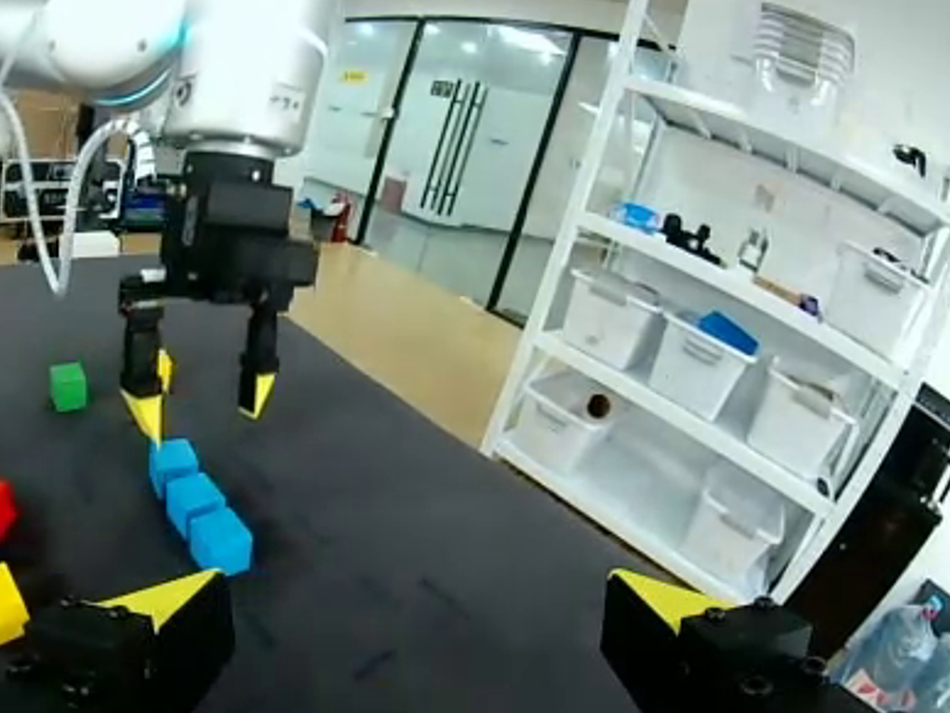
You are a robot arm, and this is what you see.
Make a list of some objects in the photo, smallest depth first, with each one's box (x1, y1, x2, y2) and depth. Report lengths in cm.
1. blue cube: [189, 507, 252, 576], 28.0 cm
2. blue cube: [164, 473, 225, 541], 30.0 cm
3. blue cube: [149, 439, 201, 497], 32.5 cm
4. green cube: [49, 363, 88, 412], 35.7 cm
5. white plastic bin: [747, 358, 857, 480], 116.2 cm
6. white metal shelf: [578, 213, 906, 390], 125.2 cm
7. white metal shelf: [536, 333, 832, 515], 129.6 cm
8. white plastic bin: [683, 468, 786, 586], 130.7 cm
9. white plastic bin: [649, 311, 754, 421], 132.0 cm
10. white plastic bin: [563, 267, 661, 370], 146.2 cm
11. white plastic bin: [512, 372, 619, 473], 160.3 cm

